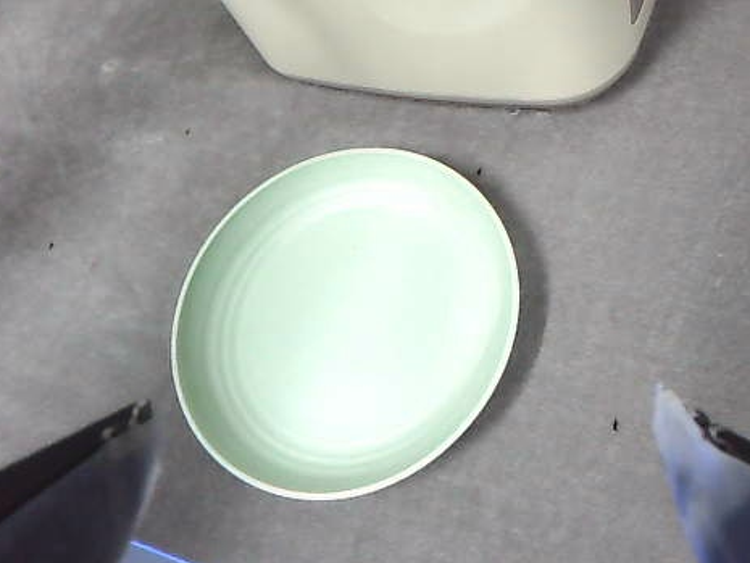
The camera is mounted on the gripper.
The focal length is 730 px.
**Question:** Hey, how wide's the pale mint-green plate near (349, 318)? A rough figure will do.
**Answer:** About 8 inches, judging by the image.

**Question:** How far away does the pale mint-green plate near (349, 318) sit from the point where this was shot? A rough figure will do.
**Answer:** I'd say 16 inches.

